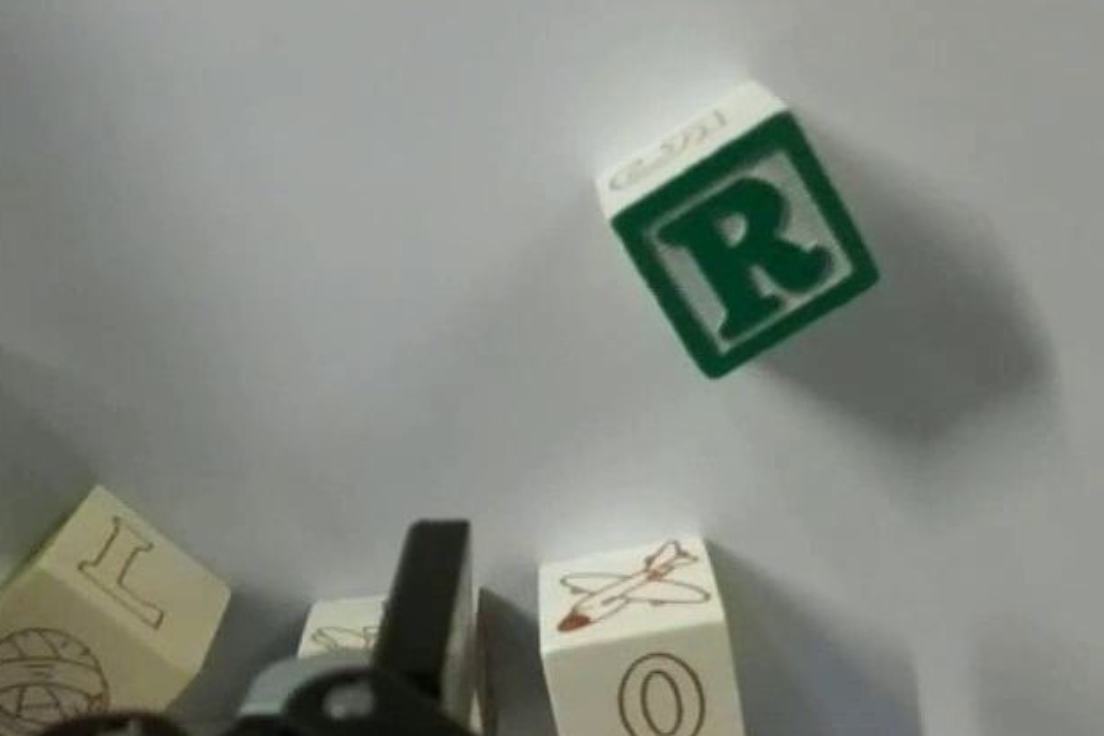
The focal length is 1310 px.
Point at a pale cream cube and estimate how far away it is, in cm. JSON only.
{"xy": [634, 606], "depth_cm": 22.1}
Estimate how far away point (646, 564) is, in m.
0.233
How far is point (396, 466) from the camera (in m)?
0.234
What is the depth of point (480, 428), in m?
0.233
